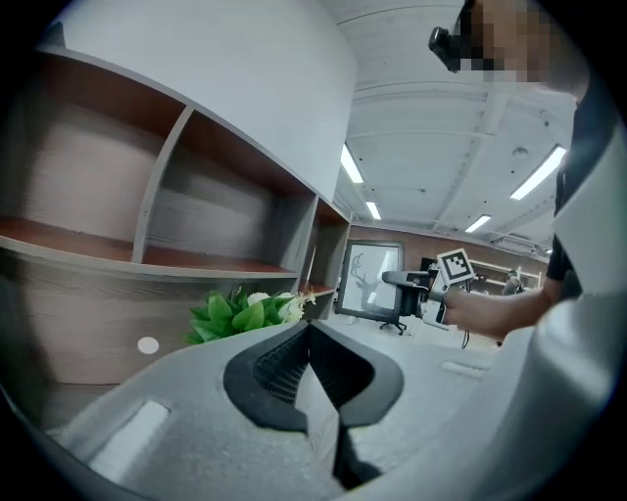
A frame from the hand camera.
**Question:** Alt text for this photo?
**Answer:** Gripper's view of an office with empty shelving

**Question:** How far are the spot at [249, 205] and the shelf located at [197, 263] from each other? Use cm. No need to be exact. Leave out the unit.
**Answer:** 21

**Question:** does the spot at [405, 335] sit closer to the lens than the shelf located at [197, 263] does
**Answer:** No

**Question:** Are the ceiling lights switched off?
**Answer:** No, the ceiling lights are on.

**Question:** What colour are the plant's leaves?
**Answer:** Bright green

